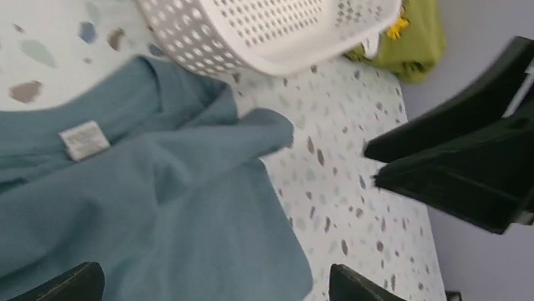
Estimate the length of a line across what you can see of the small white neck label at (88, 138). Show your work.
Physical size: about 2.5 cm
Opposite edges: (67, 148), (102, 132)
Size in the image = sqrt((102 - 67)^2 + (148 - 132)^2) = 38 px
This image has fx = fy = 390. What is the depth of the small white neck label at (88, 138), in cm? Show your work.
Depth = focal length * physical size / size in the image = 390 * 2.5 / 38 = 25.7 cm
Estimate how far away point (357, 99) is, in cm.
54.6
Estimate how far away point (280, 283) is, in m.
0.350
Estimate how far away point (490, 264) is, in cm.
70.6
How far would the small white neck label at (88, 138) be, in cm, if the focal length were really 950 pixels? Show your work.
Depth = focal length * physical size / size in the image = 950 * 2.5 / 38 = 62.5 cm
